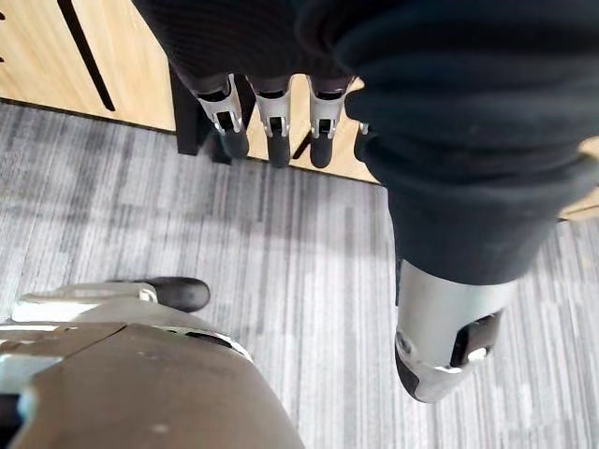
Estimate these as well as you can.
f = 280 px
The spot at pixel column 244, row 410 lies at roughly 12 cm from the camera.
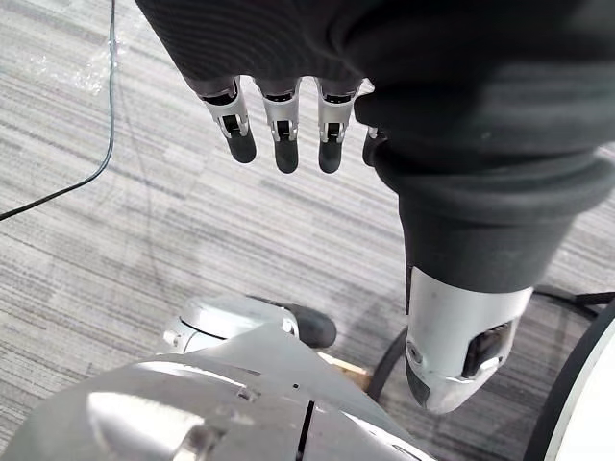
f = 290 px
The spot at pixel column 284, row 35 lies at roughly 7 cm from the camera.
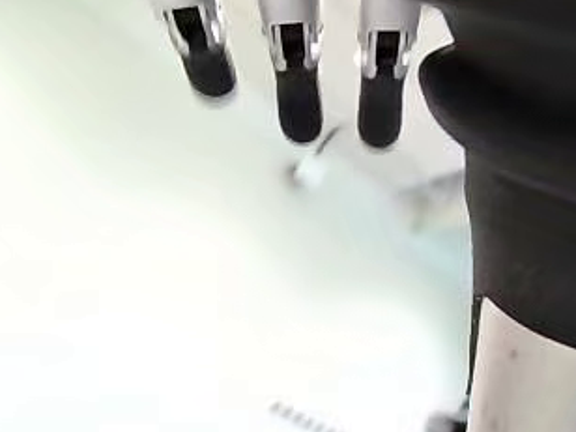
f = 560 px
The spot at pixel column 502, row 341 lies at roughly 8 cm from the camera.
